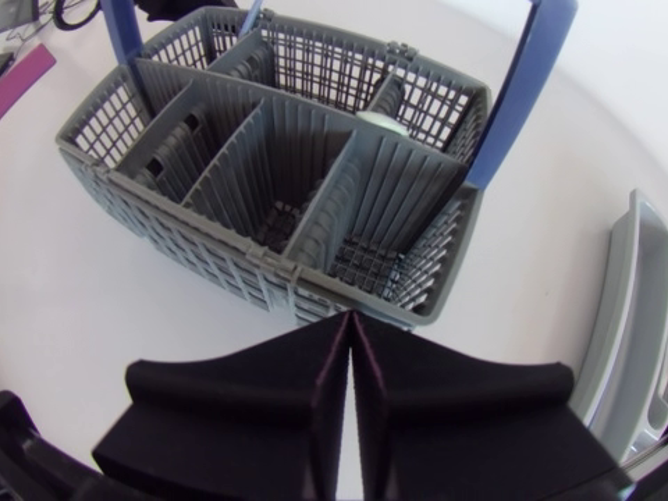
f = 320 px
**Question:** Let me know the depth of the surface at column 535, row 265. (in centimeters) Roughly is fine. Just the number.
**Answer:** 25

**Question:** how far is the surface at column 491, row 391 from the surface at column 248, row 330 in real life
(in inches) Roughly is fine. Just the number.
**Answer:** 8

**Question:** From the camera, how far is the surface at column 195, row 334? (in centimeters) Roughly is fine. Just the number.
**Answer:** 21

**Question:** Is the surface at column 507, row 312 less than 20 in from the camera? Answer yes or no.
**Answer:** Yes

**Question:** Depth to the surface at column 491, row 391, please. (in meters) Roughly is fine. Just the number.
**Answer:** 0.04

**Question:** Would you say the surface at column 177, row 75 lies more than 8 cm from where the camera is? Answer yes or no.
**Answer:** Yes

